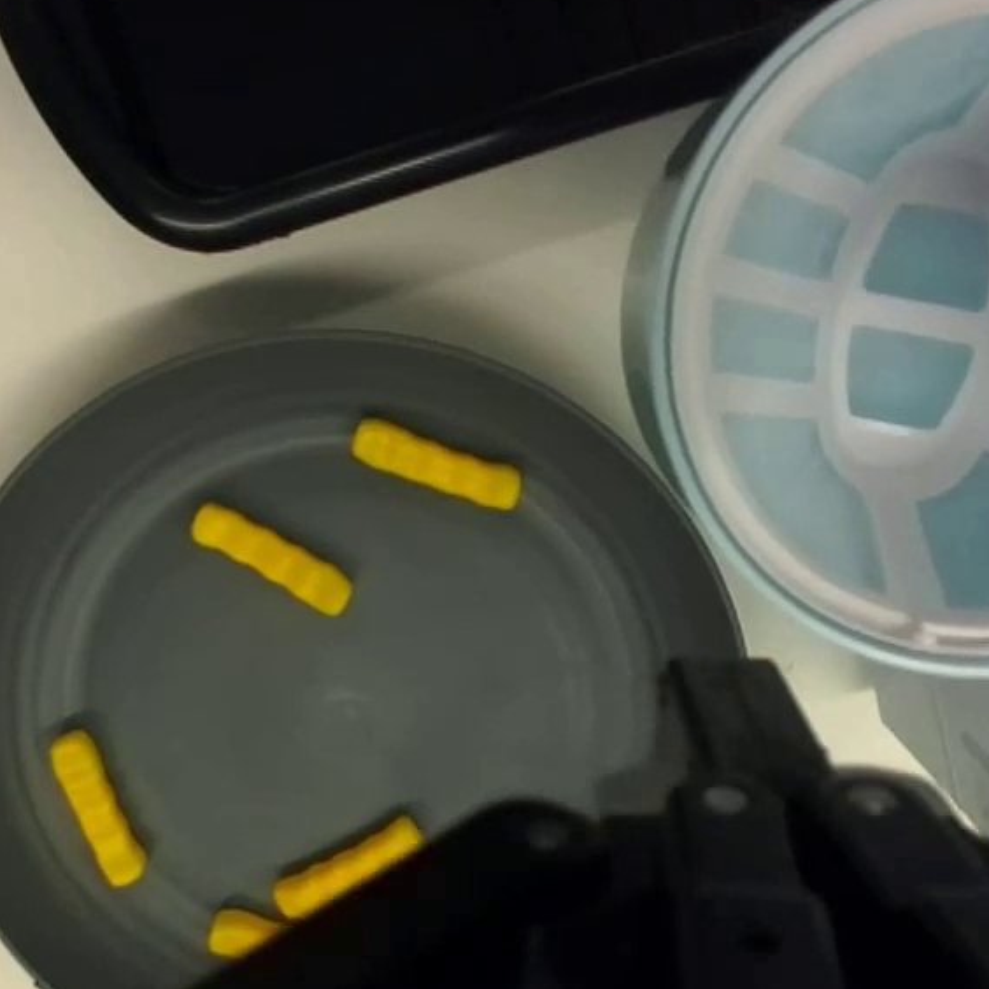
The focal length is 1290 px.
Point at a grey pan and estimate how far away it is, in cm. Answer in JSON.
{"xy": [283, 719], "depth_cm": 42.7}
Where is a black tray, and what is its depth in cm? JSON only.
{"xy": [274, 83], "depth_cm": 37.2}
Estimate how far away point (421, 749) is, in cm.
42.9
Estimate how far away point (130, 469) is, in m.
0.393
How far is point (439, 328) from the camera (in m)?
0.396
